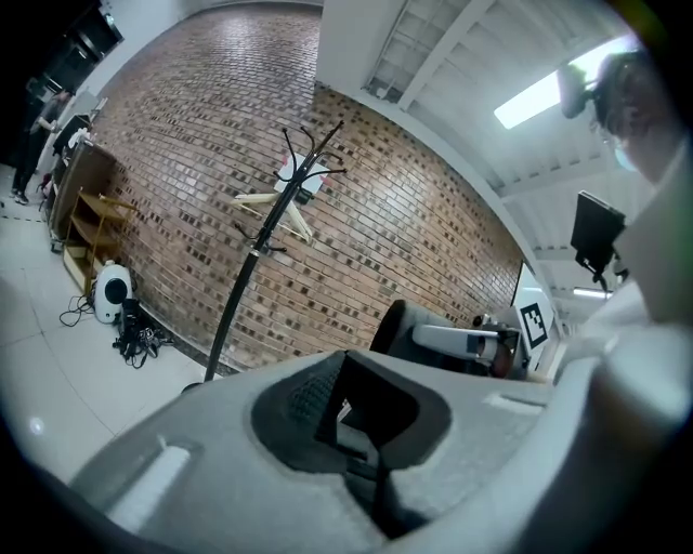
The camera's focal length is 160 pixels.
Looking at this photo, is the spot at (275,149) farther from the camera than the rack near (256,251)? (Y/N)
Y
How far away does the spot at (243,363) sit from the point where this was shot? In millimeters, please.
~979 millimeters
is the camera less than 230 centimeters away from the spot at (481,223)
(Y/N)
Y
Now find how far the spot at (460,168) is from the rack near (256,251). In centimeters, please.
~194.2 centimeters
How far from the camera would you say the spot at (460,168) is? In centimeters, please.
~128.3 centimeters
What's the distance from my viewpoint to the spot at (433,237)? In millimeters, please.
~1232 millimeters
